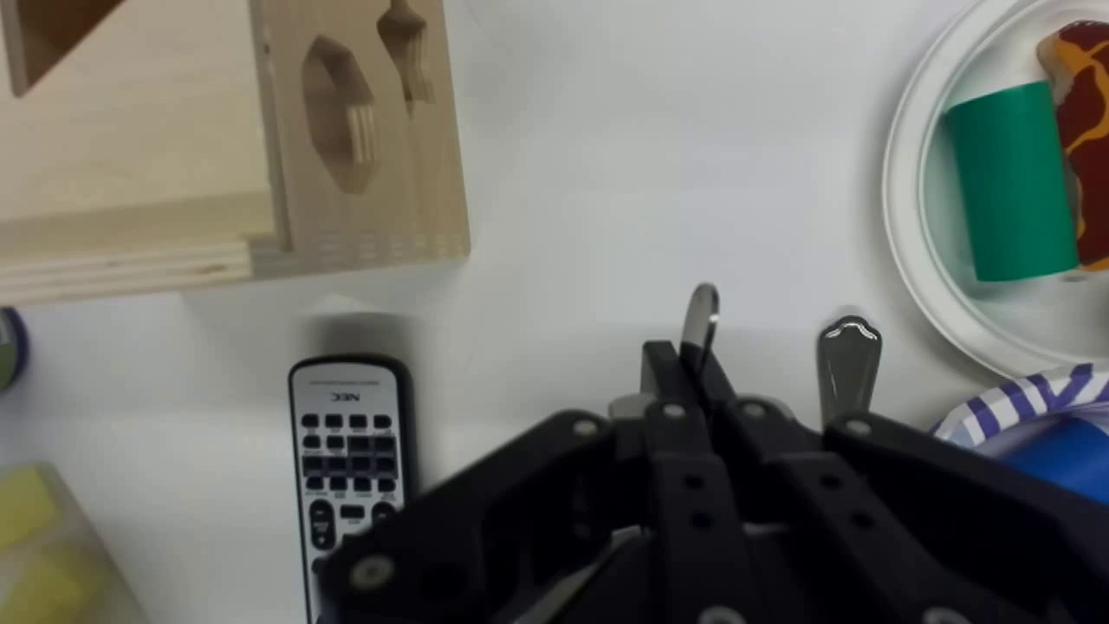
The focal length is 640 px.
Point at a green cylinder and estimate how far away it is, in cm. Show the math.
Position in the image: (1002, 126)
Edges: (996, 93), (1032, 276)
Size in pixels = √((1032 − 996)² + (276 − 93)²) = 187 px
Physical size ≈ 6.0 cm
Distance = focal length × physical size / size in pixels = 640 × 6.0 / 187 = 20.5 cm
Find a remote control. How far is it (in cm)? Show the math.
Position in the image: (352, 388)
Edges: (297, 492), (414, 483)
Size in pixels = √((414 − 297)² + (492 − 483)²) = 117 px
Physical size ≈ 4.8 cm
Distance = focal length × physical size / size in pixels = 640 × 4.8 / 117 = 26.3 cm
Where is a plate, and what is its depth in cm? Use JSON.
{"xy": [1026, 326], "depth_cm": 22.9}
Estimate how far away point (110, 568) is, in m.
0.304
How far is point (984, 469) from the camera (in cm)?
10.8
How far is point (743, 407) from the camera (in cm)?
12.9
